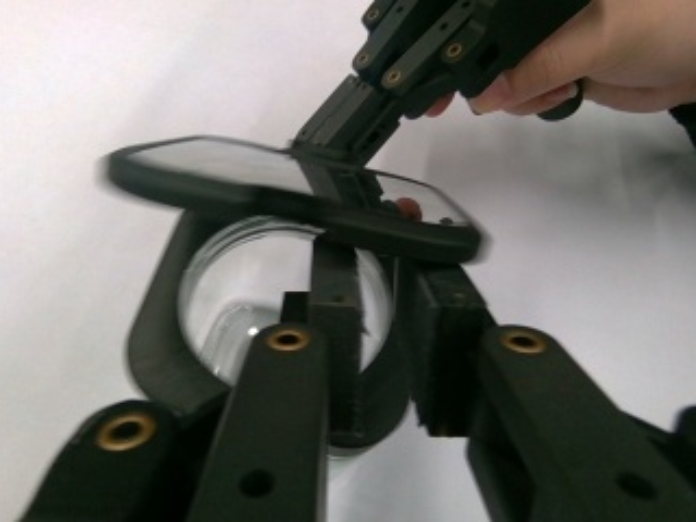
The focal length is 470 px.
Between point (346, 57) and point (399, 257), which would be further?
point (346, 57)

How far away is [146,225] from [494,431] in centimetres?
20.5

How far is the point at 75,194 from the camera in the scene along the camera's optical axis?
0.23 m

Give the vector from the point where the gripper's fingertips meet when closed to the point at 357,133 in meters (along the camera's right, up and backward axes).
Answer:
(-0.002, 0.049, -0.063)

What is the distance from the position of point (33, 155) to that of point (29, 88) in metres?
0.06

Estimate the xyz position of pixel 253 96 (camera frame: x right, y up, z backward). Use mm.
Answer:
(-59, 103, -293)

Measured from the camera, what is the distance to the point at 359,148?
0.18 m

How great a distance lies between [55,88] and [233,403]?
0.960 ft

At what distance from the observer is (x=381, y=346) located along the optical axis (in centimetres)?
13.3

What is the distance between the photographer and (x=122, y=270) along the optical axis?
216 millimetres

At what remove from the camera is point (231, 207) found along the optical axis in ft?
0.35

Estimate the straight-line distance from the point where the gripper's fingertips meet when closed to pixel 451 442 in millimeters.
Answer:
118

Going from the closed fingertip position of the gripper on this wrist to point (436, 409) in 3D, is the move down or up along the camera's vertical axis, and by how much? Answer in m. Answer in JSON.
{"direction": "down", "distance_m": 0.024}

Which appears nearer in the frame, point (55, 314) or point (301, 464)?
point (301, 464)

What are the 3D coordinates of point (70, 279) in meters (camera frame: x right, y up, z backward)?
(-0.127, -0.008, -0.210)

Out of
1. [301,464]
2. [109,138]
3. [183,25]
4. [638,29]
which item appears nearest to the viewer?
[301,464]

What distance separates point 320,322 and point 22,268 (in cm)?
19.4

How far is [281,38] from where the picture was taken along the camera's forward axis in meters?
0.33

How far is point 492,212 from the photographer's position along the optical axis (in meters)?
0.27

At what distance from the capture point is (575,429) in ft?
0.19

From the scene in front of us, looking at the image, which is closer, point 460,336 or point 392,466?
point 460,336

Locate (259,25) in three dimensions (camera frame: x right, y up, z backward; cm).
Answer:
(-6.3, 16.9, -33.5)

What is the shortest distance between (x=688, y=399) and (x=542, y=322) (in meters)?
0.07

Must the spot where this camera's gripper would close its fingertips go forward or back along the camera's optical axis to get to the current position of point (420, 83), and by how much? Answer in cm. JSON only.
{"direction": "forward", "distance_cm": 5.7}

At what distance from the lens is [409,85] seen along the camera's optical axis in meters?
0.17

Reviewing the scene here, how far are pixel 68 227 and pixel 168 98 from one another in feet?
0.34

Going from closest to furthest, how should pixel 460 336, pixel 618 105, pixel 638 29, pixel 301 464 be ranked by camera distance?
pixel 301 464 < pixel 460 336 < pixel 638 29 < pixel 618 105
